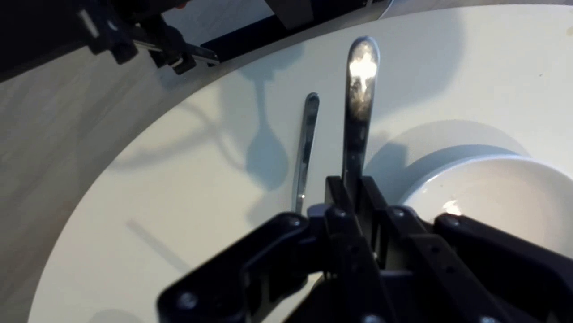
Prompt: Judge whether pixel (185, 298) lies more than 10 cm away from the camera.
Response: no

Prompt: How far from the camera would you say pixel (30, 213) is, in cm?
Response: 129.4

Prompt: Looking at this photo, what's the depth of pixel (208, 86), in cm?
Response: 33.0

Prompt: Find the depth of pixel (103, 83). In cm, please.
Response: 114.2

